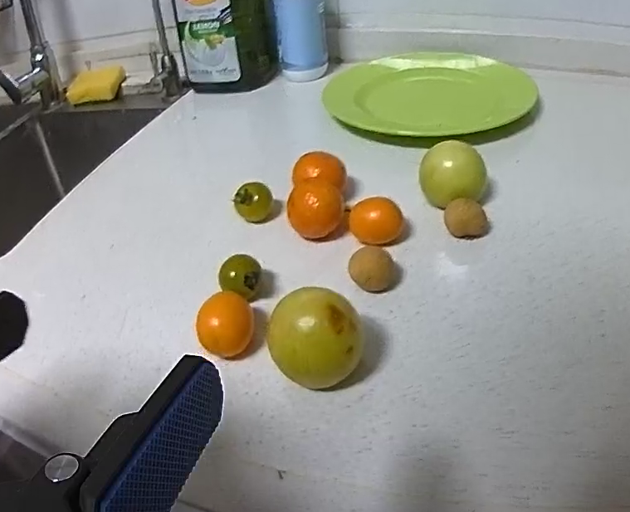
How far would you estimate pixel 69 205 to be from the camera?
456mm

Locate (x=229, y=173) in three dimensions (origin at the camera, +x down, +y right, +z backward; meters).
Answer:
(-0.071, -0.078, -0.451)

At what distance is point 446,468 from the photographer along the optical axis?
0.21 meters

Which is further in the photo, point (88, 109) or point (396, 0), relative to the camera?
point (88, 109)

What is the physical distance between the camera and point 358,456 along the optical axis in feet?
0.75

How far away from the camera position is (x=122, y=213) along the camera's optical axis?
42.8cm

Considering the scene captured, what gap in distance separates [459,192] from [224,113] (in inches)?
12.72

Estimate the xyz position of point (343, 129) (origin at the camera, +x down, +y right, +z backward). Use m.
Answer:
(-0.122, 0.026, -0.487)

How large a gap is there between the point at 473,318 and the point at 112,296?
0.24m

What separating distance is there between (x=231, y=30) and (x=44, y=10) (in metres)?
0.50

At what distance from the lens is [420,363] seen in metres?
0.26

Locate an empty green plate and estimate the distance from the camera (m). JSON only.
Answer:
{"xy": [431, 95], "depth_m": 0.517}

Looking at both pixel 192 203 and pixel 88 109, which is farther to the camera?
pixel 88 109

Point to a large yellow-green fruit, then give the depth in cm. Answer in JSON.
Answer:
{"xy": [315, 338], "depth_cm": 23.7}

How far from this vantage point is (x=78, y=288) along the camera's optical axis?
14.06 inches

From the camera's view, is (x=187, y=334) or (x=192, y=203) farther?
(x=192, y=203)

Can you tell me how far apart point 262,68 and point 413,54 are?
18.7cm

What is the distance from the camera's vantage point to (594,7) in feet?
1.64

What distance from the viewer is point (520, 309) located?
279 millimetres

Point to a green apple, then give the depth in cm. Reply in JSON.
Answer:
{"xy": [451, 173], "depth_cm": 34.0}
